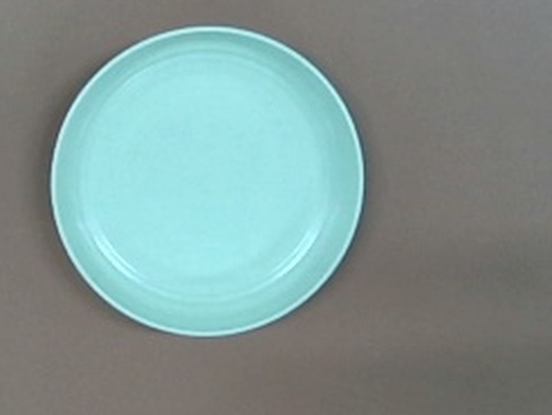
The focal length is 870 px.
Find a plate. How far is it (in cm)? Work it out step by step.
Location: (209, 149)
Opposite edges: (52, 181), (362, 181)
Size in the image = 362 - 52 = 310 px
True size ≈ 19.7 cm
Distance = focal length · true size / size in the image = 870 · 19.7 / 310 = 55.3 cm
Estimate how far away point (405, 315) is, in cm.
59.6
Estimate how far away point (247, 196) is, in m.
0.573
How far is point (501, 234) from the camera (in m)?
0.585
